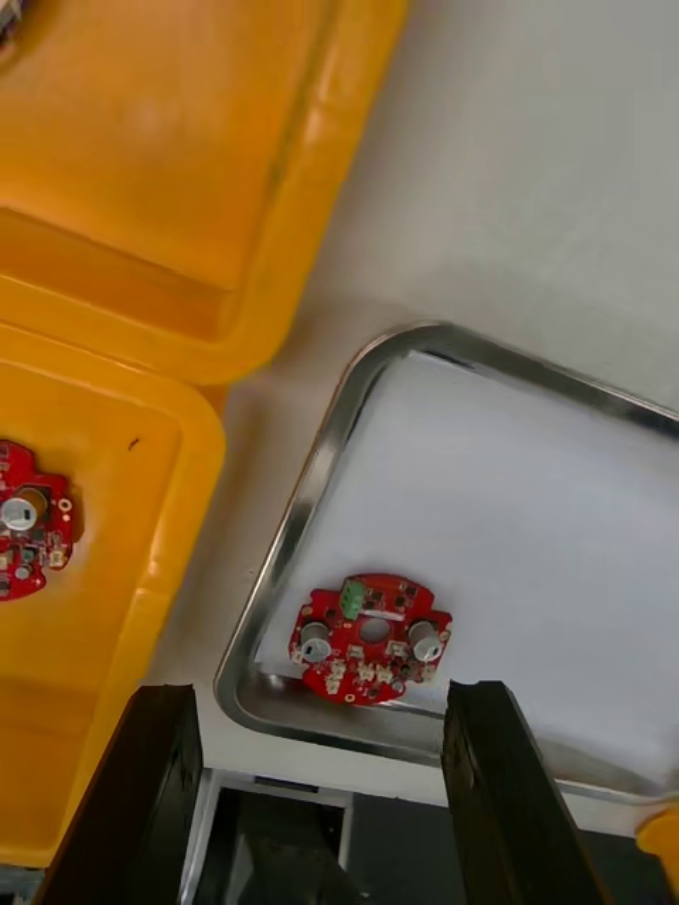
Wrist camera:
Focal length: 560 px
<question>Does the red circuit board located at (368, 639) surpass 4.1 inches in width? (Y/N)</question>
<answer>N</answer>
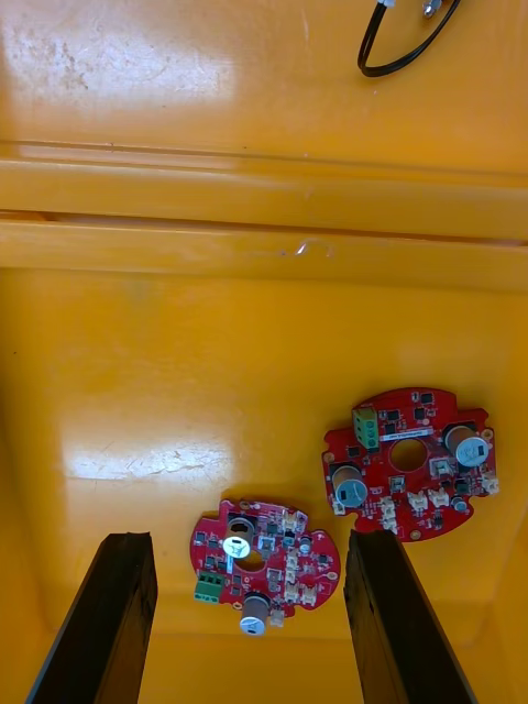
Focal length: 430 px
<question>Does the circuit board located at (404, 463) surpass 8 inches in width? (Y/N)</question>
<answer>N</answer>
